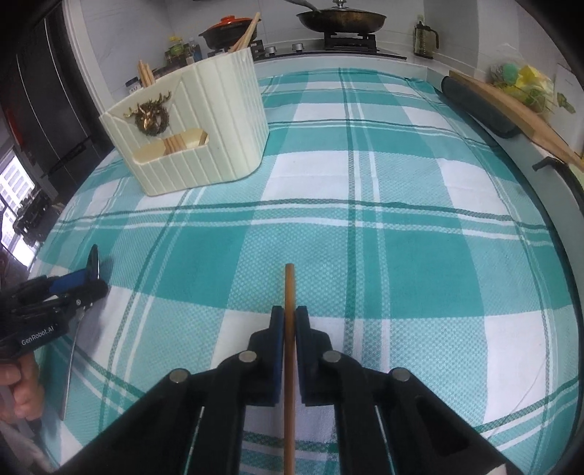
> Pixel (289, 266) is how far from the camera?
14.2 centimeters.
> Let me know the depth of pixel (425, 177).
18.1 centimeters.
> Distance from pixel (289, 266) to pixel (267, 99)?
38.3 centimeters.
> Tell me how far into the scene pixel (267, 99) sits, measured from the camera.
36.4 centimeters.
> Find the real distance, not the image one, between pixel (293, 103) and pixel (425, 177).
27.0 centimeters.
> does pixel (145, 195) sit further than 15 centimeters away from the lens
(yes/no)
Yes.
